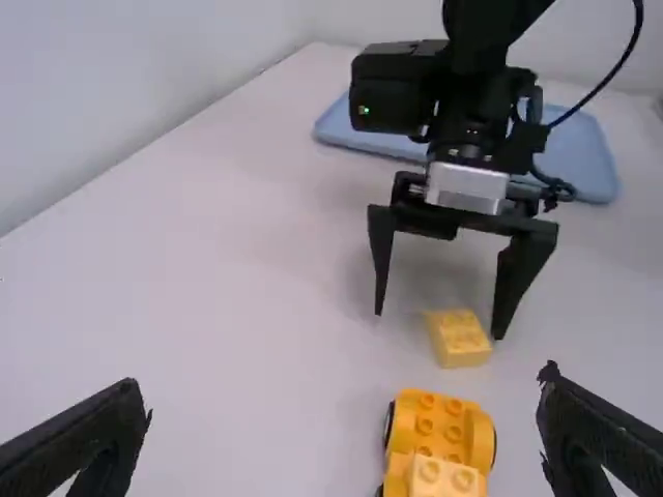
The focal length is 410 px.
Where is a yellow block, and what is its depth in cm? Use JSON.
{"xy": [461, 344], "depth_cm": 28.1}
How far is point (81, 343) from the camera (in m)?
0.28
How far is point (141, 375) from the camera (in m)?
0.27
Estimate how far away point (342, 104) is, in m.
0.61
